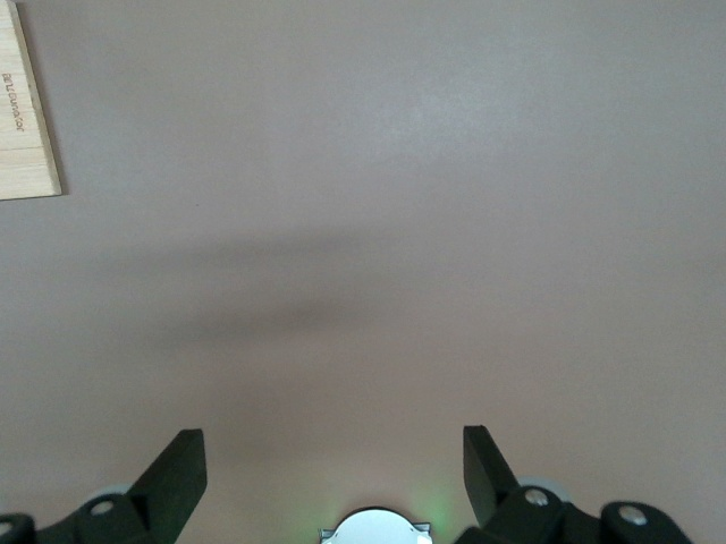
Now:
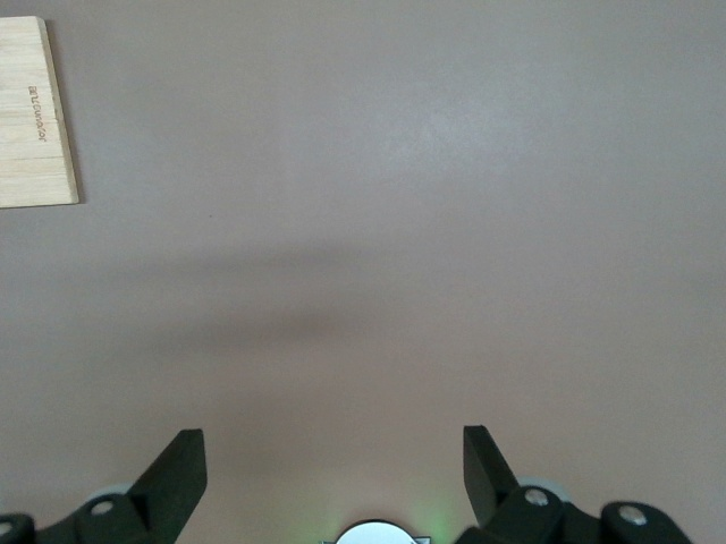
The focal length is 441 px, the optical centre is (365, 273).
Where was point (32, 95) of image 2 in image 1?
[6, 83]
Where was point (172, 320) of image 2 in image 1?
[163, 312]
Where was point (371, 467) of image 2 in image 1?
[369, 455]
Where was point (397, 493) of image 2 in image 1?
[396, 480]
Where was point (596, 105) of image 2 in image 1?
[592, 80]
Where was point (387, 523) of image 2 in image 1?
[386, 510]
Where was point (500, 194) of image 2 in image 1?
[495, 175]
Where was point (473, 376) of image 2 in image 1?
[470, 362]
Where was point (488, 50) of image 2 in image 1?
[479, 24]
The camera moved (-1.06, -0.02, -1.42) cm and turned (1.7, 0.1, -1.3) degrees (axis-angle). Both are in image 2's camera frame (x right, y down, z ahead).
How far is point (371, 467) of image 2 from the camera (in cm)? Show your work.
In image 1: (369, 455)
Lens distortion: small
Without the rotation = (369, 455) rotated by (-1.7, -0.1, 1.3) degrees = (364, 471)
Disparity in x = 364 - 371 = -7 px, too small to triangulate
Estimated depth: about 70.1 cm
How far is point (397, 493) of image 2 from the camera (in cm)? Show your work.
In image 1: (396, 480)
Lens distortion: small
Without the rotation = (396, 480) rotated by (-1.7, -0.1, 1.3) degrees = (391, 497)
Disparity in x = 391 - 397 = -6 px, too small to triangulate
Estimated depth: about 71.0 cm
